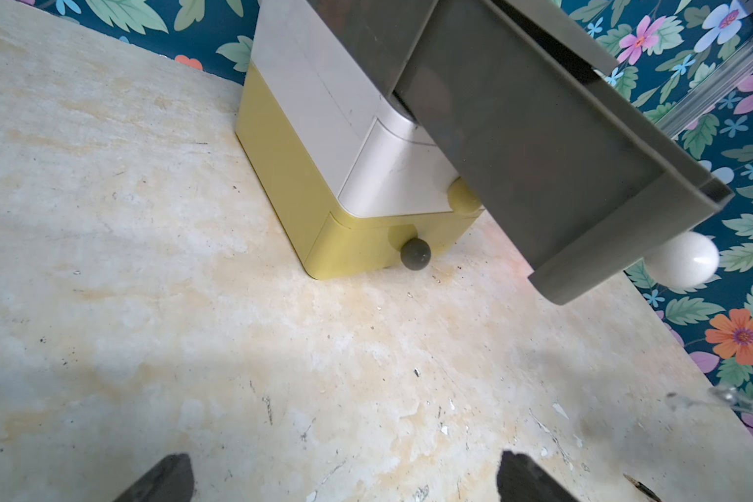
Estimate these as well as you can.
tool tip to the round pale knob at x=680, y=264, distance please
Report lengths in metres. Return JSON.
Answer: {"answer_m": 0.197}
